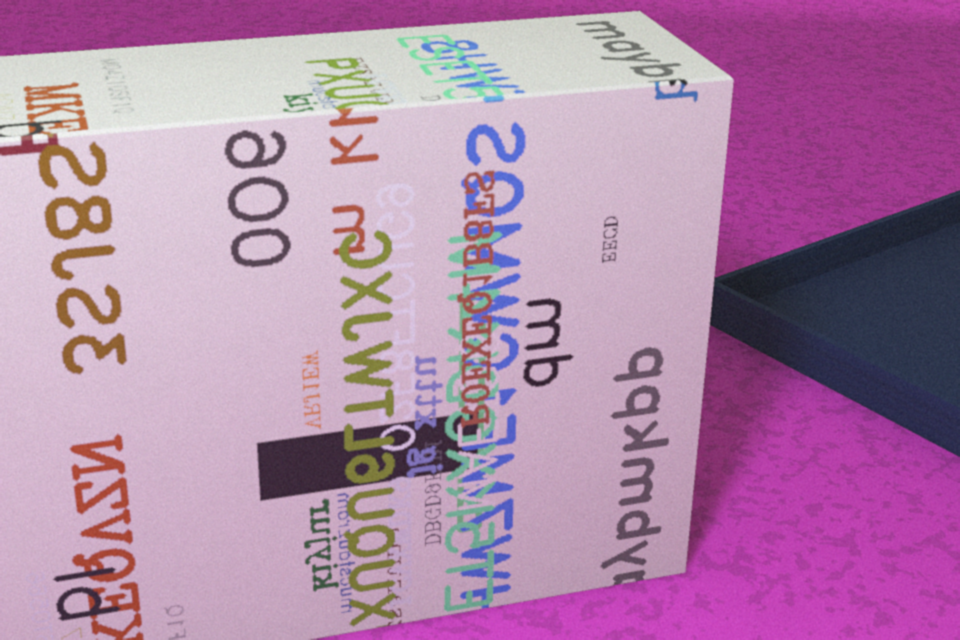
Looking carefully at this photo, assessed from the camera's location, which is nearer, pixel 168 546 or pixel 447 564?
pixel 168 546

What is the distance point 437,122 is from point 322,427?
0.086 meters

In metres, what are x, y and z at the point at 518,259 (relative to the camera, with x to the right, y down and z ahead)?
(0.010, -0.015, 0.388)

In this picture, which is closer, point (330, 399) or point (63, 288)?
point (63, 288)

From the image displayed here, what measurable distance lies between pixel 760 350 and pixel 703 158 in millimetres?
201

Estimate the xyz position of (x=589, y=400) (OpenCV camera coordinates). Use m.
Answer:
(0.030, 0.022, 0.415)

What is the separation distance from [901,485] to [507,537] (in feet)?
0.488

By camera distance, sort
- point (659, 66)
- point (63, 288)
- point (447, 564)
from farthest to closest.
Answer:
point (447, 564), point (659, 66), point (63, 288)

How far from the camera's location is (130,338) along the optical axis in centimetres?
36.6

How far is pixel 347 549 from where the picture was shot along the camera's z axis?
413mm

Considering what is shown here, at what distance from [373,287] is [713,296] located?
242 millimetres

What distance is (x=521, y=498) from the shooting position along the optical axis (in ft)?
1.387

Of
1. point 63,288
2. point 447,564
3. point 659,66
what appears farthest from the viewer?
point 447,564

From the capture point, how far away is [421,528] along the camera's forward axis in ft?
1.369

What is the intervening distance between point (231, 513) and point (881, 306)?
313mm

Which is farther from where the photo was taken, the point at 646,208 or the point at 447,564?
the point at 447,564

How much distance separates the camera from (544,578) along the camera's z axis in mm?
438

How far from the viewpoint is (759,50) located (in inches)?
36.07

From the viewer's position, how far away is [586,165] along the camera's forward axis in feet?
1.252

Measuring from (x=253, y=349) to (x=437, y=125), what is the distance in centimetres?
7.2

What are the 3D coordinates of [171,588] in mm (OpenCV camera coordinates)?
(-82, 71, 402)

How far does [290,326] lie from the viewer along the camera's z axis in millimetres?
377

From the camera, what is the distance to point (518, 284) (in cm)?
39.1
